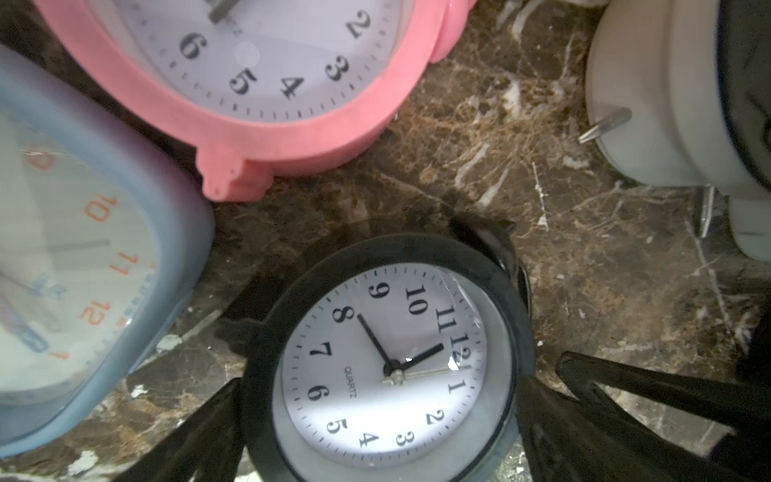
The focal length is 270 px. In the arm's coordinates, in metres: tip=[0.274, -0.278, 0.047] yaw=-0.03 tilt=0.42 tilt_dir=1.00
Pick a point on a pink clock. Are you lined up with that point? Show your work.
Pink clock: at (279, 84)
Where the gripper would land: (380, 387)
Error right in the picture ≈ -0.031 m
Error up in the picture ≈ 0.096 m
Picture right, in the arm's axes = (cos(yaw), sin(yaw)) = (cos(-0.03), sin(-0.03)) = (1.000, -0.030)
Picture up, in the arm's axes = (-sin(yaw), cos(yaw)) = (0.030, 1.000)
Move = error right × picture right + error up × picture up = -0.031 × (1.000, -0.030) + 0.096 × (0.030, 1.000) = (-0.028, 0.097) m
New position = tip + move = (0.274, -0.278) + (-0.028, 0.097) = (0.246, -0.181) m
Length of the move = √((-0.028)² + 0.097²) = 0.101 m
Lined up (within 0.02 m)? 0.101 ≥ 0.02, so no
